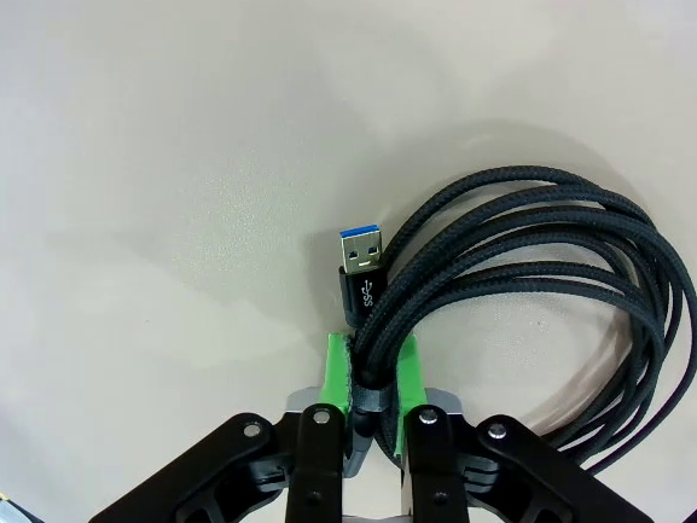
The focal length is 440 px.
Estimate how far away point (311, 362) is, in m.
0.160
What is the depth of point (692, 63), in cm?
10.9
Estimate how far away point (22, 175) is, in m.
0.138
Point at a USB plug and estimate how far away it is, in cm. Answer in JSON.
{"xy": [361, 272], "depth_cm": 13.3}
